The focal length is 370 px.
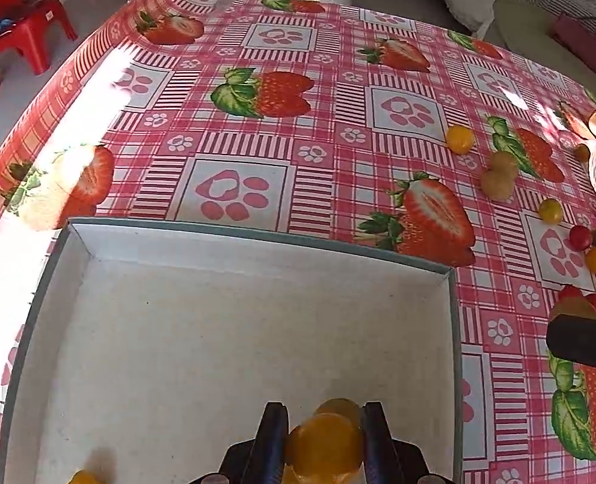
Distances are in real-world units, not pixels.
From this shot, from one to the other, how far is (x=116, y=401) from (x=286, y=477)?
0.305 feet

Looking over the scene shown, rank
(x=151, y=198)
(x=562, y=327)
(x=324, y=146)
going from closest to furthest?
(x=562, y=327)
(x=151, y=198)
(x=324, y=146)

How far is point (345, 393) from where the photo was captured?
17.0cm

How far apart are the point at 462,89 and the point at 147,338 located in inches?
14.91

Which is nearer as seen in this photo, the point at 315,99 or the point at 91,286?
the point at 91,286

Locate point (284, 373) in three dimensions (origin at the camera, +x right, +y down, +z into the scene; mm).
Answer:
(-7, 64, 173)

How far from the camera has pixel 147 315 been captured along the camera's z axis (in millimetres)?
184

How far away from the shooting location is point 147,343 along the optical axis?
0.176 metres

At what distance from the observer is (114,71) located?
29.0cm

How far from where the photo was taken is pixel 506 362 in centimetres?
18.9

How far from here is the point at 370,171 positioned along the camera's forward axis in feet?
0.860

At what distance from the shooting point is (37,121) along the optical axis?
8.31 inches

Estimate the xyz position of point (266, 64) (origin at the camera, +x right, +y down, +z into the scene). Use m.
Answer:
(-0.032, -0.176, 0.334)

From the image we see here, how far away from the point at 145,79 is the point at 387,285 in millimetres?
285

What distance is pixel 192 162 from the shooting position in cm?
25.2

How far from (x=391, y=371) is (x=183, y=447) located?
0.112m

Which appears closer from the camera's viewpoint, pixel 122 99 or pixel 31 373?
pixel 31 373

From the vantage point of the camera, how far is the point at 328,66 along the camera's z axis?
34.0 cm

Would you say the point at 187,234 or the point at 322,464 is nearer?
the point at 322,464

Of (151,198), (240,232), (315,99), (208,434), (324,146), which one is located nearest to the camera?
(208,434)

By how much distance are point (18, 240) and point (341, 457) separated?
0.228m

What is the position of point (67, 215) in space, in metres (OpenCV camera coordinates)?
(-0.155, -0.025, 0.217)

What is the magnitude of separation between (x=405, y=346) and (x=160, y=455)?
5.43 inches
